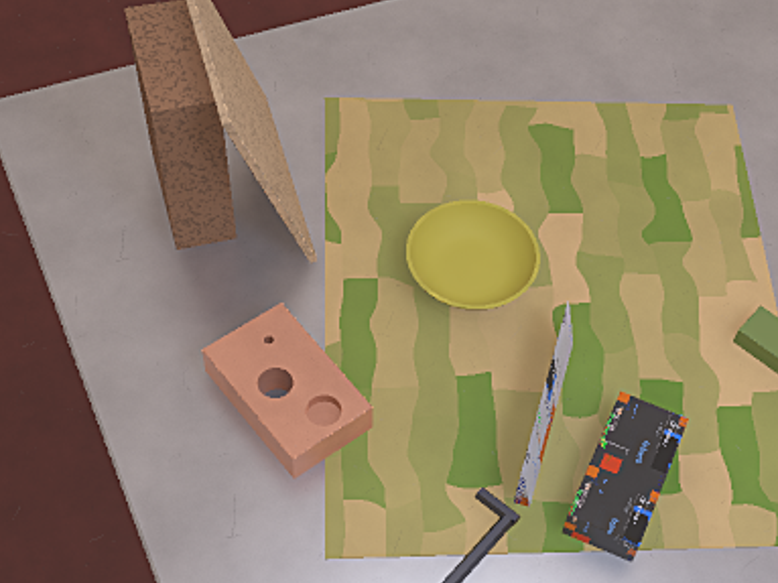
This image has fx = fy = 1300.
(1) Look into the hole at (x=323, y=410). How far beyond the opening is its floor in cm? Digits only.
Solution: 1
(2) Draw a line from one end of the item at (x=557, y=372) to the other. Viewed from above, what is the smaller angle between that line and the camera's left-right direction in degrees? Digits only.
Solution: 73
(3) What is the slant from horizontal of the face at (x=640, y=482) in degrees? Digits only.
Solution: 0
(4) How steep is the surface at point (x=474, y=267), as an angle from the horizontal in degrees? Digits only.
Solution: 0
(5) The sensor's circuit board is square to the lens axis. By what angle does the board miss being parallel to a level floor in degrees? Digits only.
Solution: 35
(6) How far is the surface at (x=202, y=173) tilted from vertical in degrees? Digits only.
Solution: 0
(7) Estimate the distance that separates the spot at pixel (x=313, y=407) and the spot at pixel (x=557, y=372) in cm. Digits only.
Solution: 17
